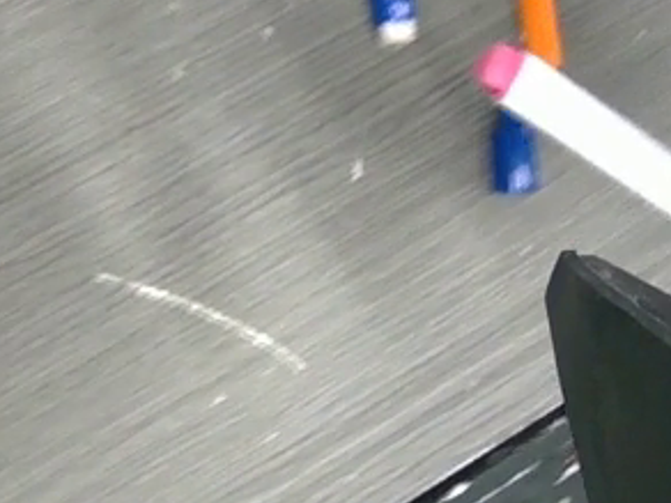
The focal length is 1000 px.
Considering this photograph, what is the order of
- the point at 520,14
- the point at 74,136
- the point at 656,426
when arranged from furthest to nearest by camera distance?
1. the point at 520,14
2. the point at 74,136
3. the point at 656,426

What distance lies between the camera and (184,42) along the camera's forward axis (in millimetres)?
332

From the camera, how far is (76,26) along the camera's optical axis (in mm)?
322

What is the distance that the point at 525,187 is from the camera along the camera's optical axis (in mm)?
358

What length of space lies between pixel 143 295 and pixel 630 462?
0.782 ft

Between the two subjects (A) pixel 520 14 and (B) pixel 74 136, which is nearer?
(B) pixel 74 136

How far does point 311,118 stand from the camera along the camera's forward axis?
347 millimetres

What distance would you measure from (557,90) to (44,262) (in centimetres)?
18.6

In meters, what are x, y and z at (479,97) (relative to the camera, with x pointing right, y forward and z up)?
(0.052, 0.363, 0.057)

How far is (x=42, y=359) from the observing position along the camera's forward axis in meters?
0.330

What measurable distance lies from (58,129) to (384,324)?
0.437ft

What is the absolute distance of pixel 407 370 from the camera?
1.197 ft

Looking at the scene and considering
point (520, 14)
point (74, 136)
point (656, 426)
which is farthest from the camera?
point (520, 14)

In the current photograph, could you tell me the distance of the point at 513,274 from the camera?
37.3 centimetres

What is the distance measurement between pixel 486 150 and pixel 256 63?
0.091m

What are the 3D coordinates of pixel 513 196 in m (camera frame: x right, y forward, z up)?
(0.065, 0.370, 0.021)

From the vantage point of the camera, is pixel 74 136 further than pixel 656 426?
Yes

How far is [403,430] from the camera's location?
36.6 cm

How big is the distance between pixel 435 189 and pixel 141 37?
0.386ft

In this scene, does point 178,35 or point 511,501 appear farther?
point 511,501

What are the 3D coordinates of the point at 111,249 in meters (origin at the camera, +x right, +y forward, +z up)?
(-0.076, 0.332, 0.001)

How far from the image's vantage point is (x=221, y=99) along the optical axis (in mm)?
338

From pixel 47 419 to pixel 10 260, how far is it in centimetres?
5.4
